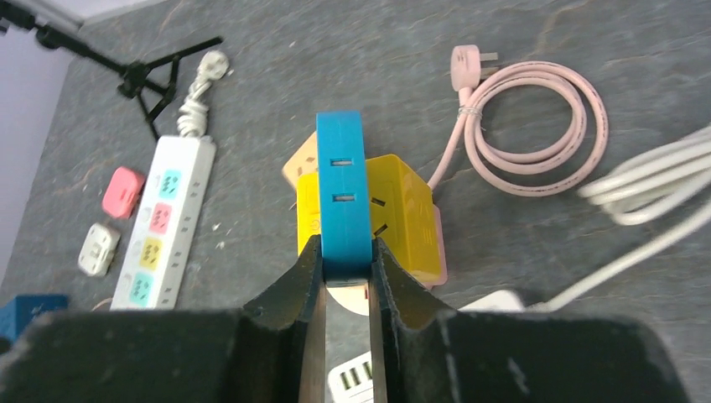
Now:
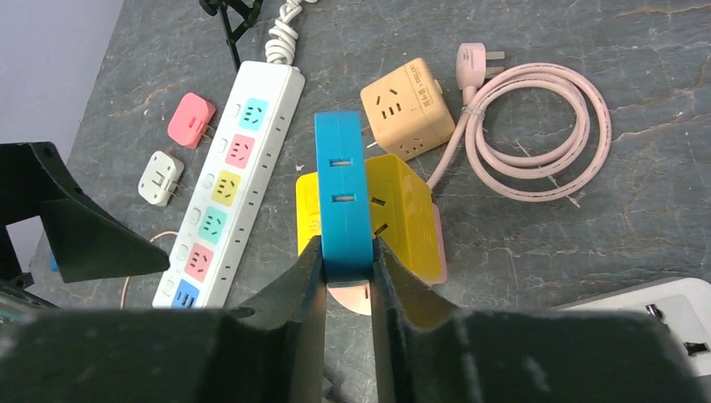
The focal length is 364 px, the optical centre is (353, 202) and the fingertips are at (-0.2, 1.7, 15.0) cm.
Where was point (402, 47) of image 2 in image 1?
[291, 111]
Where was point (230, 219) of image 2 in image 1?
[157, 282]
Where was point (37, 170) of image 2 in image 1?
out of view
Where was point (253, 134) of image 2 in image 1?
[171, 202]
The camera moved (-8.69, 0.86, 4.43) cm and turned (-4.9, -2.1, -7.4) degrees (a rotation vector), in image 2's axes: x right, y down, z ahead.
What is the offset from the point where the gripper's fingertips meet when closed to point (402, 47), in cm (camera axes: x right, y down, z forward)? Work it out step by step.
Match in image 1: (291, 111)
Lens distortion: small
With the camera's turn undone = (291, 111) rotated by (4.9, 2.1, 7.4) degrees = (318, 71)
Disparity in x = 318 - 402 = -84 px
Pixels from centre = 318 - 353 = -35 px
Depth = (focal length * move right - pixels from centre * move ahead) / disparity = (364 * (-8.69) - (-35) * 4.43) / (-84) = (-3163.16 - (-155.05)) / (-84) = -3008.11 / (-84) = 35.8 cm
Right of the camera = (x - centre x) * depth / focal length = (402 - 353) * 35.8 / 364 = 4.8 cm
Down from the camera = (y - centre y) * depth / focal length = (47 - 202) * 35.8 / 364 = -15.2 cm
From the fingertips = (right, down, depth) - fingertips = (4.8, -15.2, 35.8) - (-0.2, 1.7, 15.0) = (5.0, -16.9, 20.8) cm
Between the fingers? no
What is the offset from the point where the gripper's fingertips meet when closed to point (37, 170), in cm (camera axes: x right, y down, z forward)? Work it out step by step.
Match in image 1: out of view, so can't triangulate
Estimated depth ~ 23.8 cm
Right of the camera ~ -21.0 cm
Down from the camera ~ -2.1 cm
From the fingertips = (right, down, depth) - fingertips = (-21.0, -2.1, 23.8) - (-0.2, 1.7, 15.0) = (-20.8, -3.8, 8.8) cm
Between the fingers? no
